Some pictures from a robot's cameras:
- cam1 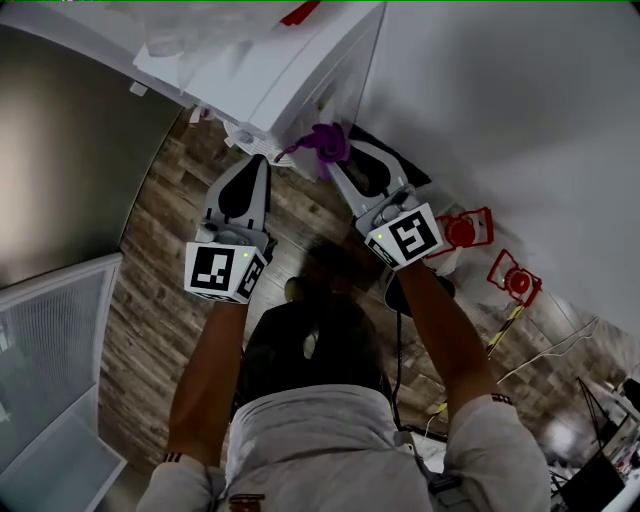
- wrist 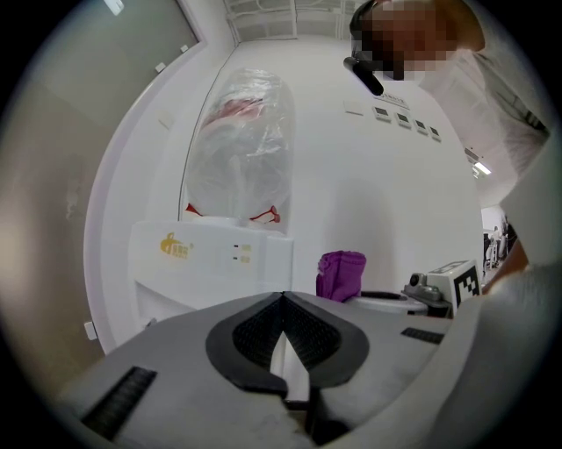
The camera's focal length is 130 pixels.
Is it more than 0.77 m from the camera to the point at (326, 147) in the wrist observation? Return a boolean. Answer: false
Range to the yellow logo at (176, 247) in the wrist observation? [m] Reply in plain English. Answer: The camera is 0.142 m from the yellow logo at (176, 247) in the wrist observation.
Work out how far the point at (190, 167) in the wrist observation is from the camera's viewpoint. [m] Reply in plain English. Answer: About 0.217 m.
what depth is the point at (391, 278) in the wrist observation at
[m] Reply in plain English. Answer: Its depth is about 0.370 m.
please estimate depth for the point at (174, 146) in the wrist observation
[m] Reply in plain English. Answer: It's about 0.508 m away.
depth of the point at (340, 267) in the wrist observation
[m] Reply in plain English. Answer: Its depth is about 0.135 m.
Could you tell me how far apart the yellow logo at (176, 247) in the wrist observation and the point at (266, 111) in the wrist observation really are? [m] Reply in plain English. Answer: Just about 0.271 m.
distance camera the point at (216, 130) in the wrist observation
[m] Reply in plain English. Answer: It's about 0.201 m away.
